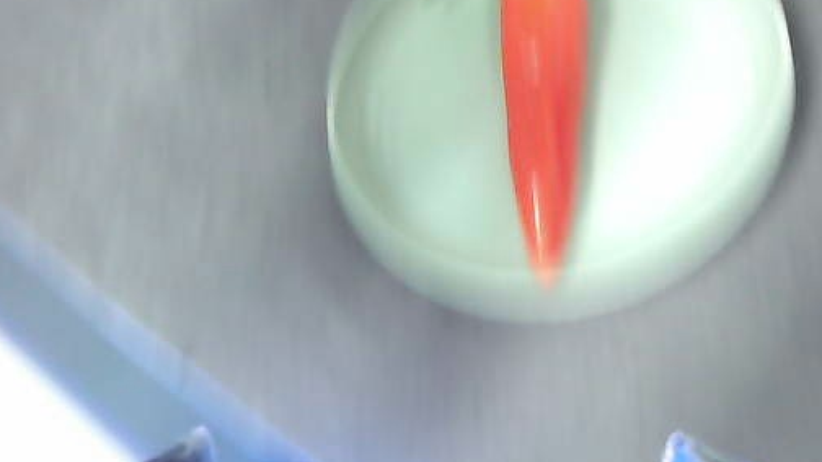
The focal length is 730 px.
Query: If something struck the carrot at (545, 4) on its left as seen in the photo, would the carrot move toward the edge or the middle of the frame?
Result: the edge
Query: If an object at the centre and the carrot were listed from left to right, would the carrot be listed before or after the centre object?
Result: after
